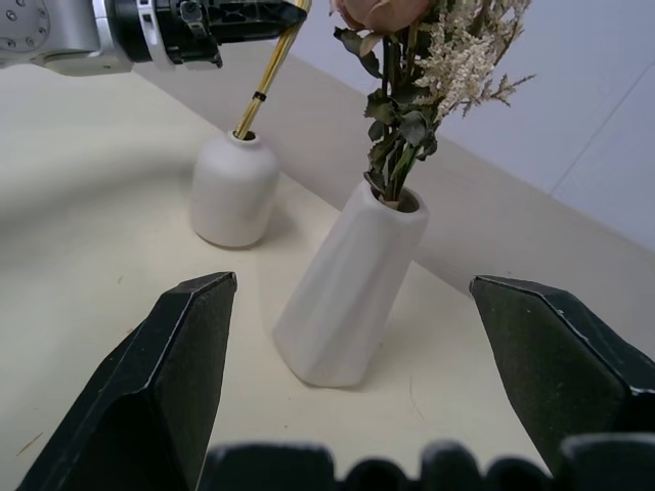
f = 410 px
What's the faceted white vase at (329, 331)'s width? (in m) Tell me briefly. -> Probably around 0.060m.
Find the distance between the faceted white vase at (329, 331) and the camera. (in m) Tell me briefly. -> It's roughly 0.270m from the lens.
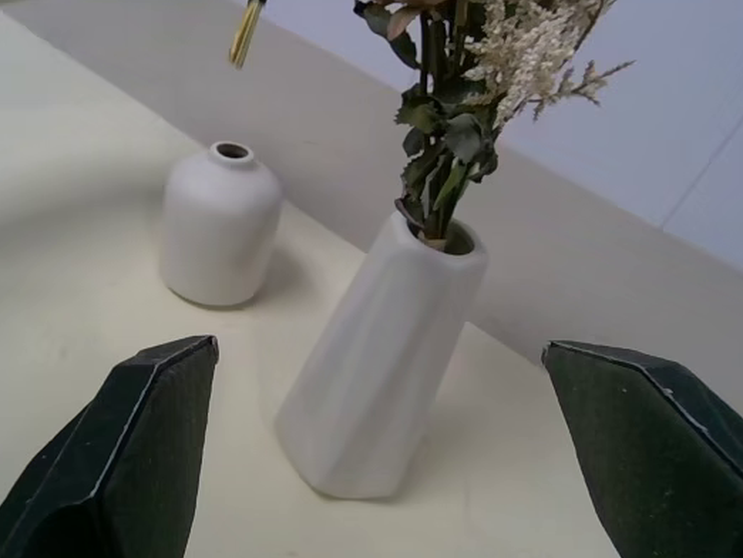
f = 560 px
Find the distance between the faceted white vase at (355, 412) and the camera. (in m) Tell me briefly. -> It's roughly 0.268m from the lens.
